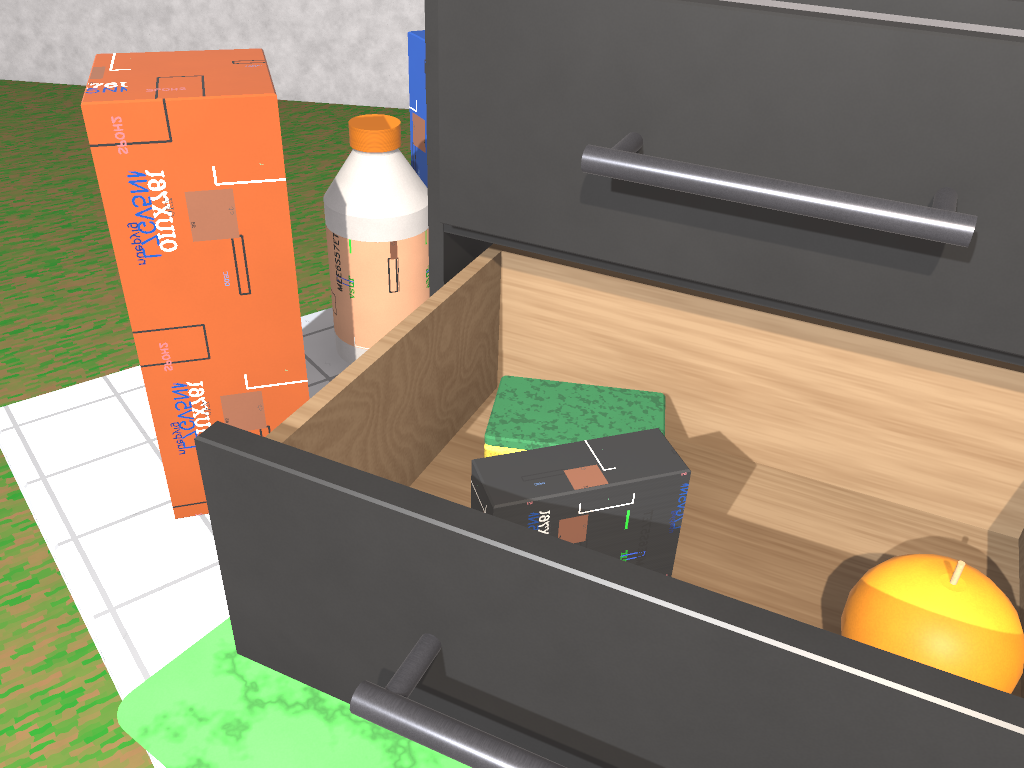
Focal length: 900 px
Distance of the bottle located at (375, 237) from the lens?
20.7 in
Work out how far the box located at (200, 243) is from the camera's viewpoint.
15.0 in
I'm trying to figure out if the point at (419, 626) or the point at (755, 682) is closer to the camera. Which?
the point at (755, 682)
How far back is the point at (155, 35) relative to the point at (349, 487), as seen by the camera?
122.2 in
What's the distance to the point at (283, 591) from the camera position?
13.2 in
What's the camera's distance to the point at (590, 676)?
11.2 in
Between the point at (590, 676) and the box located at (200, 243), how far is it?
9.4 in
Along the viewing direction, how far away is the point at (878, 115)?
13.0 in
